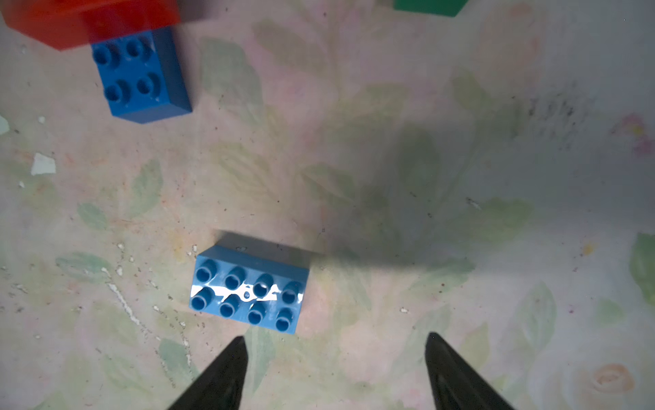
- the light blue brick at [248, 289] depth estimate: 13.3 centimeters
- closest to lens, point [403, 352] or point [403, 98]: Point [403, 98]
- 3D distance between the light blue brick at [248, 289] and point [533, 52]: 20.7 centimeters
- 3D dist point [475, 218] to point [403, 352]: 9.7 centimeters
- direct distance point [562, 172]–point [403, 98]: 10.7 centimeters
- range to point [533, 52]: 13.2 centimeters
